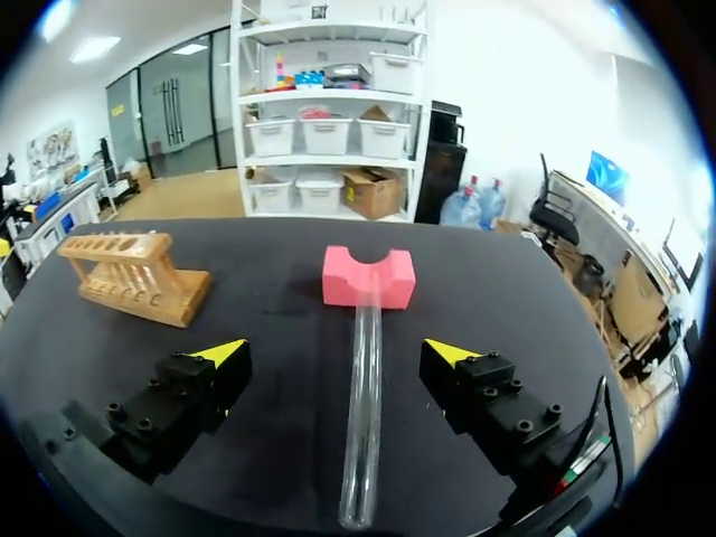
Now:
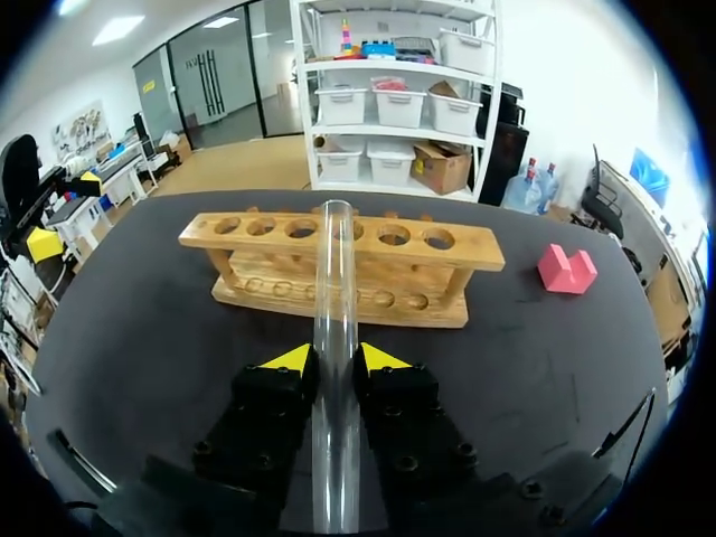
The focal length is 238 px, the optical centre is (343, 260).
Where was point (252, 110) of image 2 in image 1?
[209, 140]
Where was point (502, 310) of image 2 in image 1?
[238, 318]
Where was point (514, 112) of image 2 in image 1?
[452, 131]
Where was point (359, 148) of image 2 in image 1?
[291, 178]
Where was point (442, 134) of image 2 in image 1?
[370, 159]
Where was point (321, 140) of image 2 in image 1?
[251, 172]
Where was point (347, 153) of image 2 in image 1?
[278, 184]
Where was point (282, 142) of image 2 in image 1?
[233, 174]
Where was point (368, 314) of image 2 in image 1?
[130, 306]
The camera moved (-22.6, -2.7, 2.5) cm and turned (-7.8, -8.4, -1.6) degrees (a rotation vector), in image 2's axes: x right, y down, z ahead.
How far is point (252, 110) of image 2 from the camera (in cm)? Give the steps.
Match in image 1: (209, 140)
Lens distortion: too large to triangulate
Depth by eye ≈ 276.9 cm
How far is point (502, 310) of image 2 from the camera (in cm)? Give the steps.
Match in image 1: (238, 318)
Lens distortion: too large to triangulate
Depth by eye ≈ 19.3 cm
